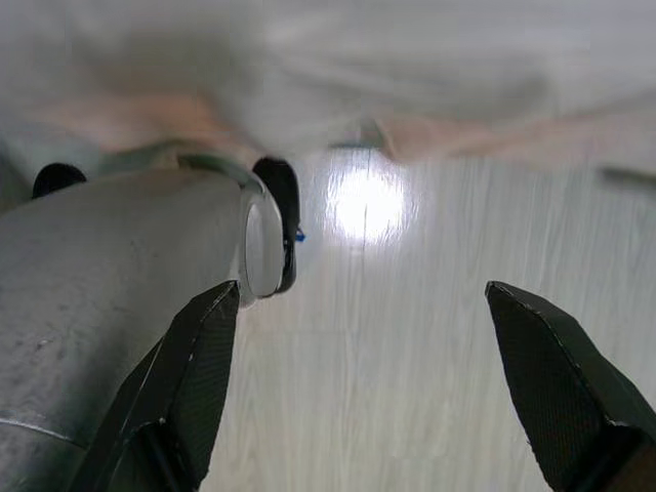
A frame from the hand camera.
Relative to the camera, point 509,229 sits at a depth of 61.1 cm.
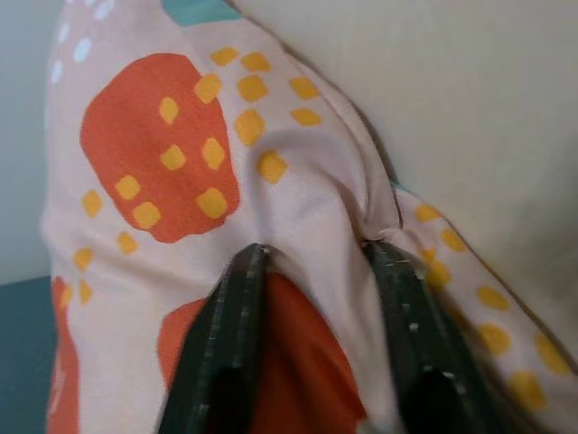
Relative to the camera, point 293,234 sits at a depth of 10.1 cm.
